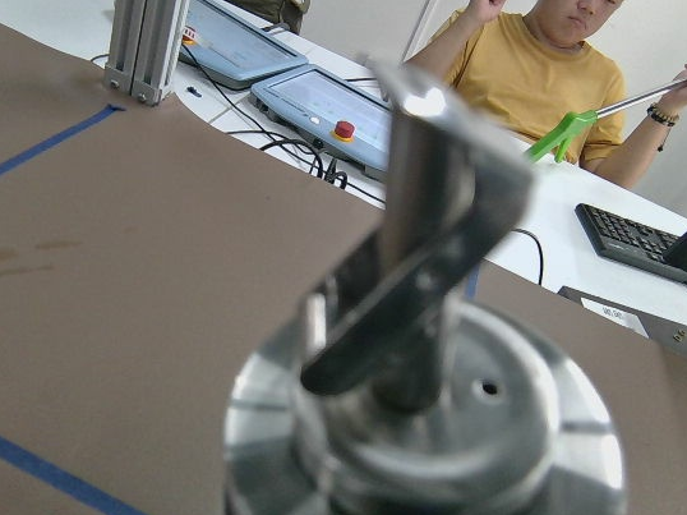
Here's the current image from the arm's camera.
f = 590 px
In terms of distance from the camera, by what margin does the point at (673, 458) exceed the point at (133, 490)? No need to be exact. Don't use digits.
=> Eighteen centimetres.
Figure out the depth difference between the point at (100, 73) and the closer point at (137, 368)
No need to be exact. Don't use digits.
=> Twenty-five centimetres.
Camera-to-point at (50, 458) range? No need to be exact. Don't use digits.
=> Thirty-one centimetres.
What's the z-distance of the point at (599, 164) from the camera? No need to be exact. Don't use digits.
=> One hundred forty centimetres.
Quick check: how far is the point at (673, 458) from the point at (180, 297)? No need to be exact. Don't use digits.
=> Forty-two centimetres.
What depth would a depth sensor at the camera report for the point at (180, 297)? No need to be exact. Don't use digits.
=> Forty-three centimetres.
